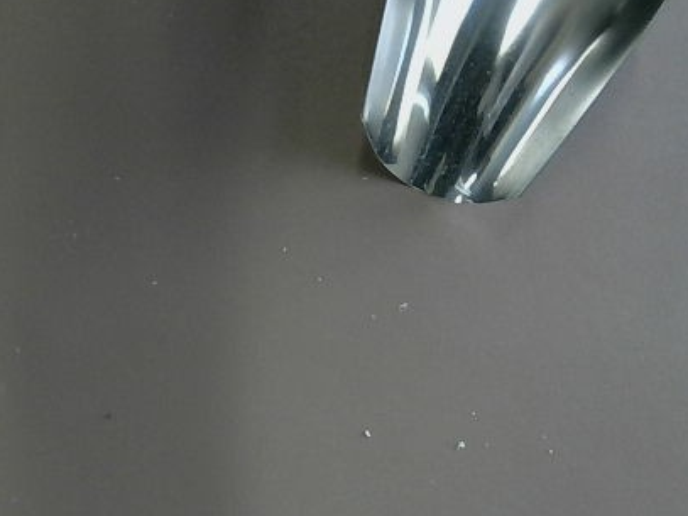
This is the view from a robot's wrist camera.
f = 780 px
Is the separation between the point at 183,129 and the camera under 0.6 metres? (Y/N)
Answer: Y
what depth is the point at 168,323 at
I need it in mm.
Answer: 318 millimetres
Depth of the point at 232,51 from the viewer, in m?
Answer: 0.314 metres
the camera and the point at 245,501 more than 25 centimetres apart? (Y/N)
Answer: Y
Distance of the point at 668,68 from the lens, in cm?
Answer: 31.4 centimetres
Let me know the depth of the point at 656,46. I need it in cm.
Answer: 31.3 centimetres
